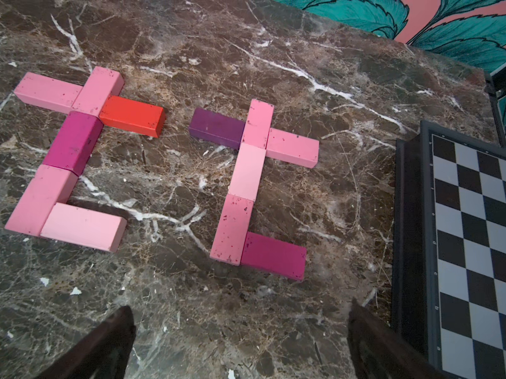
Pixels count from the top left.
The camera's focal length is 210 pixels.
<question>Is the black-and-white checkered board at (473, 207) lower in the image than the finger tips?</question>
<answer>no</answer>
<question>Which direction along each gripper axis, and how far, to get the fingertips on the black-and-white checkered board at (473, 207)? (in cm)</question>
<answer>24.2 cm to the right, 2.2 cm down, 13.2 cm forward</answer>
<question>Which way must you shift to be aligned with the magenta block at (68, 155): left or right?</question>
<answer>left</answer>
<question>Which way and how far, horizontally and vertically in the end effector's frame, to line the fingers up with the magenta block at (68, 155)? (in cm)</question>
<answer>16.8 cm to the left, 2.7 cm up</answer>
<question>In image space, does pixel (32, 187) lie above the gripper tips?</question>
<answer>yes</answer>
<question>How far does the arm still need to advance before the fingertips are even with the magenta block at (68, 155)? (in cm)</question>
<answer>13.6 cm</answer>
